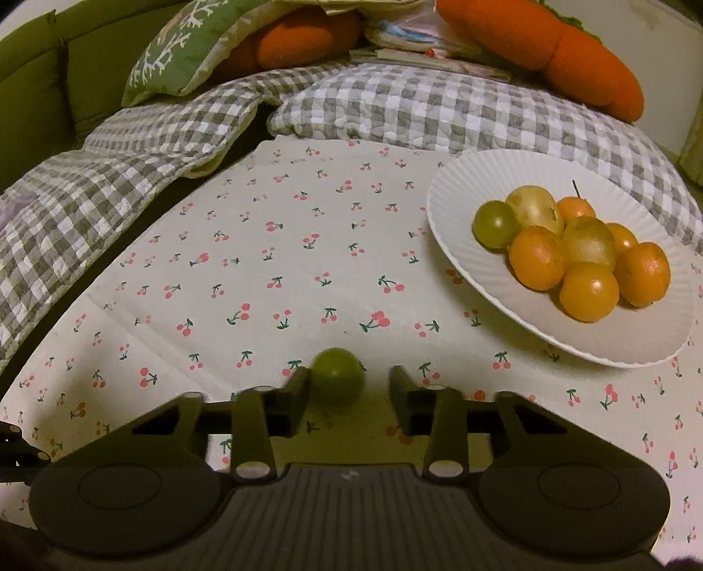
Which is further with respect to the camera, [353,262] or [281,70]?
[281,70]

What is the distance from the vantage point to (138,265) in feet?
0.810

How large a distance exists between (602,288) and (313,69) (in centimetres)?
53.8

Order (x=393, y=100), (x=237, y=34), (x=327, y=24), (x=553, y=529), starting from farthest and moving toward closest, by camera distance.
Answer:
1. (x=327, y=24)
2. (x=237, y=34)
3. (x=393, y=100)
4. (x=553, y=529)

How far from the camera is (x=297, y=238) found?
246mm

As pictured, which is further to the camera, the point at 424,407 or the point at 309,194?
the point at 309,194

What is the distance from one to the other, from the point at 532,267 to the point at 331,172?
21.1cm

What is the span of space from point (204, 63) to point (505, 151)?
1.342ft

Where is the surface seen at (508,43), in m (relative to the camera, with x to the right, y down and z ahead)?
(0.202, -0.323, 0.279)

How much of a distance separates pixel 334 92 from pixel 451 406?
0.364m

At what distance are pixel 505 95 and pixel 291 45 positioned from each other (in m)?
0.352

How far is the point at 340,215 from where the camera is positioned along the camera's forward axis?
0.260 meters

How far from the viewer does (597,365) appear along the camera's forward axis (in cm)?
15.3

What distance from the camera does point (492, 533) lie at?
0.038 m

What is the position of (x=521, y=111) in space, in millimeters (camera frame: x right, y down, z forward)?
(185, -200, 271)

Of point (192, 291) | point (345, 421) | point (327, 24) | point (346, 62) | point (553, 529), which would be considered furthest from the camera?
point (346, 62)

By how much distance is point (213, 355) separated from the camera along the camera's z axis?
183 millimetres

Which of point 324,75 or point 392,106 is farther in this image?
point 324,75

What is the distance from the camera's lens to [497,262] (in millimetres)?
181

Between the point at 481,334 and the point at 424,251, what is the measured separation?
76mm

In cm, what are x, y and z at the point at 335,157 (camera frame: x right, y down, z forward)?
(-1.3, -14.7, 31.9)

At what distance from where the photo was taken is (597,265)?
14.0 cm

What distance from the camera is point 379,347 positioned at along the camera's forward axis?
0.587ft
